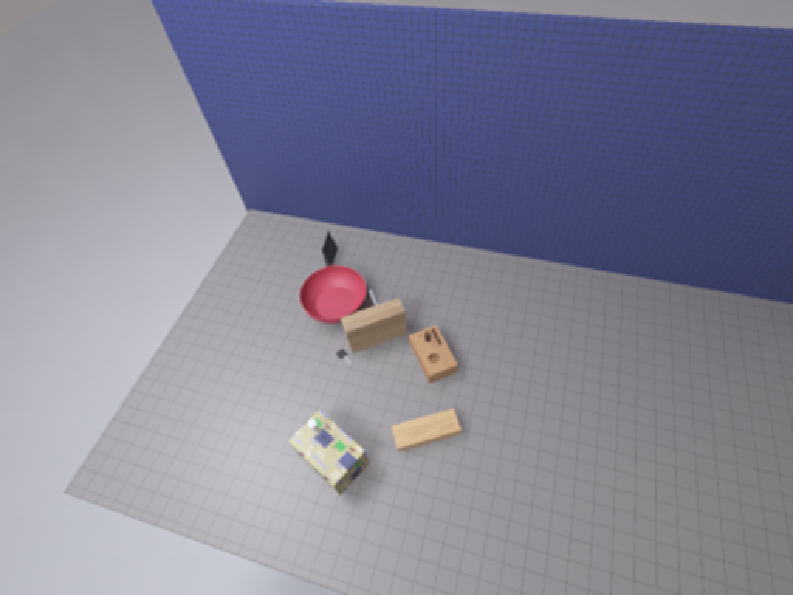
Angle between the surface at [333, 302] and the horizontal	0 degrees
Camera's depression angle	54 degrees
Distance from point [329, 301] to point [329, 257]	114 millimeters
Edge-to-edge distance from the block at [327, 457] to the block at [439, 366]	189 millimeters
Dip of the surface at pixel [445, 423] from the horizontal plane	1 degree
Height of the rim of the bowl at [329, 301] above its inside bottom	44 millimeters
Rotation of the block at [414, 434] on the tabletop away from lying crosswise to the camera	15 degrees
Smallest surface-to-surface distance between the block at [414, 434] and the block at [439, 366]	71 millimeters
